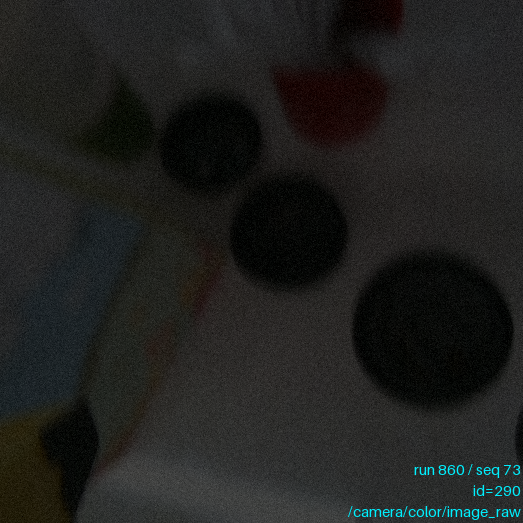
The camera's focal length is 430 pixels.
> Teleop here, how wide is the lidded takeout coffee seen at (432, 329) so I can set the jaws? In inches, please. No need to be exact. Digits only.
3
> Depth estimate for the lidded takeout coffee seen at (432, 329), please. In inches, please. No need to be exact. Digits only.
9
